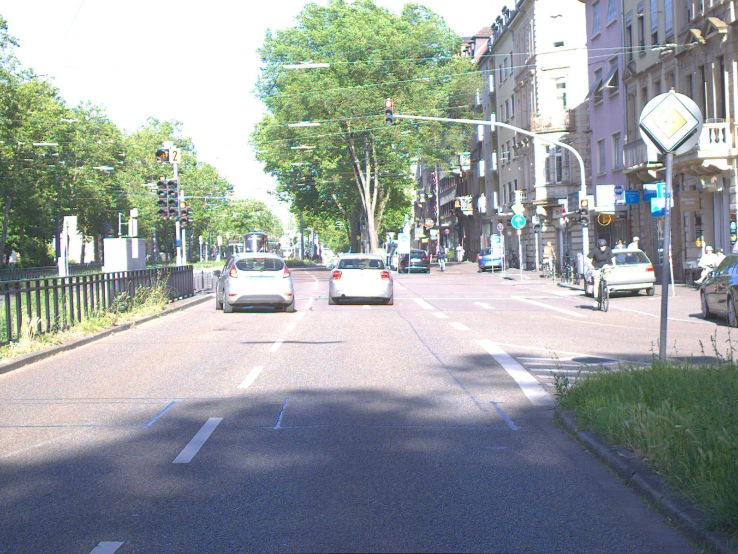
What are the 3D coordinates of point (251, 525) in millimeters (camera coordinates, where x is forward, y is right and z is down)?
(8623, -643, 1345)

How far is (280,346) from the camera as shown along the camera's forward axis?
2398 centimetres

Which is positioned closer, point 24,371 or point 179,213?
point 24,371

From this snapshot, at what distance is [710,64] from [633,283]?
9079mm

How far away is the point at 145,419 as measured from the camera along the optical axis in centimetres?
1378

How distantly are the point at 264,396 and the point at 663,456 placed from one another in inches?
252

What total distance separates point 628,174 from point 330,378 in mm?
50140

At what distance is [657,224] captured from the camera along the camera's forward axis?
200ft

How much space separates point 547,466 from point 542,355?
10.7 metres

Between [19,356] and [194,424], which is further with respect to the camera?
[19,356]

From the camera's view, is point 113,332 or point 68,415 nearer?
point 68,415

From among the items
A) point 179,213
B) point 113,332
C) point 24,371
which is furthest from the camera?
point 179,213

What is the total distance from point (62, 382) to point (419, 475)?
26.2 feet

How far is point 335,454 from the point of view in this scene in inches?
450

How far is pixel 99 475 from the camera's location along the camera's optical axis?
10418 mm

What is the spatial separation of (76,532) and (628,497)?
339 cm

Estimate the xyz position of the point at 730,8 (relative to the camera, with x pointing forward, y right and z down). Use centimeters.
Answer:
(4731, 1085, -801)

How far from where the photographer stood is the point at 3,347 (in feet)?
66.2

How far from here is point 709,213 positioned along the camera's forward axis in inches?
2083

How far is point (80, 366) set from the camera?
19.8m

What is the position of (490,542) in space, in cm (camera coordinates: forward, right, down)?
(814, 62, 135)

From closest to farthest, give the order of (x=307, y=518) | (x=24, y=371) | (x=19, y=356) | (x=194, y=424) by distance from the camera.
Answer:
(x=307, y=518), (x=194, y=424), (x=24, y=371), (x=19, y=356)

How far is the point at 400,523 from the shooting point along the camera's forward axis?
871cm
